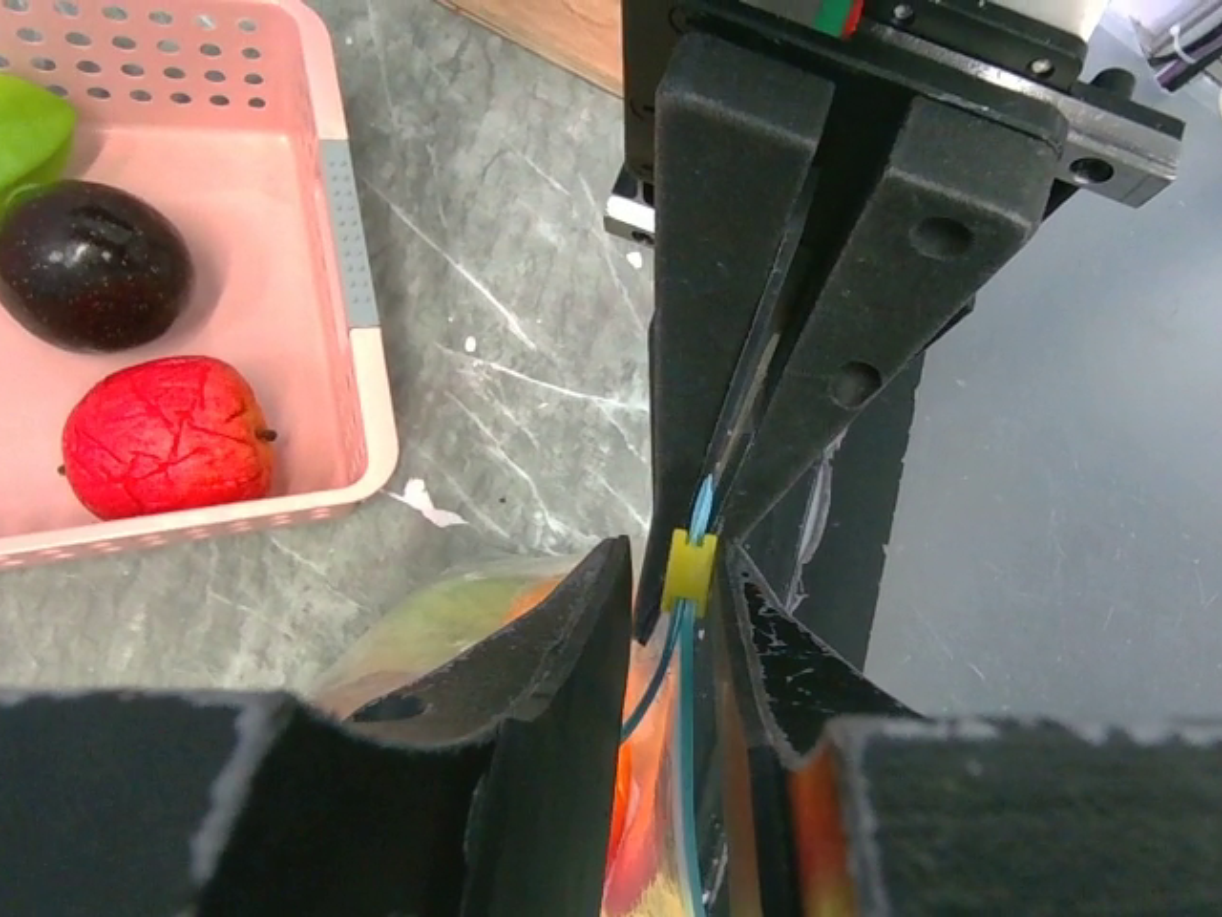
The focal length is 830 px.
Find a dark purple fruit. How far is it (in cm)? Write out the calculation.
Position in the image: (86, 264)
Opposite edges: (88, 182), (88, 352)
Span in the image = 352 - 182 = 170 px
Actual span ≈ 6.3 cm
Distance from the camera = focal length · actual span / span in the image = 830 · 6.3 / 170 = 30.8 cm
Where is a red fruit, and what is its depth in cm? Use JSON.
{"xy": [163, 436], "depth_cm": 28.7}
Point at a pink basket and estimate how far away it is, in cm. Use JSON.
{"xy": [354, 287], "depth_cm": 31.2}
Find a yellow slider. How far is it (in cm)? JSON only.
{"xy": [688, 568], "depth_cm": 15.2}
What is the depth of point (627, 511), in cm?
42.5
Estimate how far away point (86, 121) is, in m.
0.36
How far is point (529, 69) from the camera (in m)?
0.46
